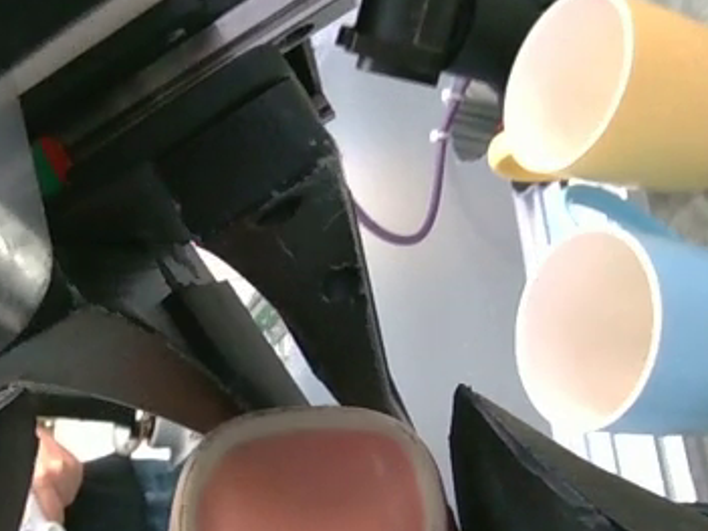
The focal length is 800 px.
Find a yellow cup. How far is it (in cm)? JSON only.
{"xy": [630, 93], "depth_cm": 31.4}
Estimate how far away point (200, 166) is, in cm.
10.3
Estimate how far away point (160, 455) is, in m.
1.19
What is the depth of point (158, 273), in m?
0.15
